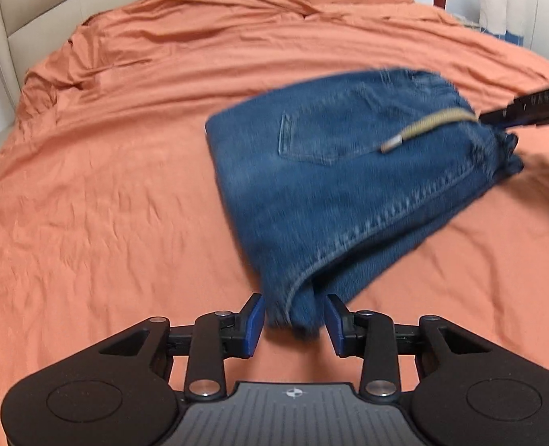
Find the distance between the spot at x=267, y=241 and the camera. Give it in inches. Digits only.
8.0

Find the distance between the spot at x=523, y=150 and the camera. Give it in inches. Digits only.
11.0

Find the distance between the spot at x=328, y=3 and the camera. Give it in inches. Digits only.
33.1

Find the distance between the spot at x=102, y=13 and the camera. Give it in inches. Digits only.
30.3

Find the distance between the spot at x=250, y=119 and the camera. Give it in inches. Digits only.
13.1

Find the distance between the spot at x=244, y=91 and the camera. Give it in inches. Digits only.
16.7

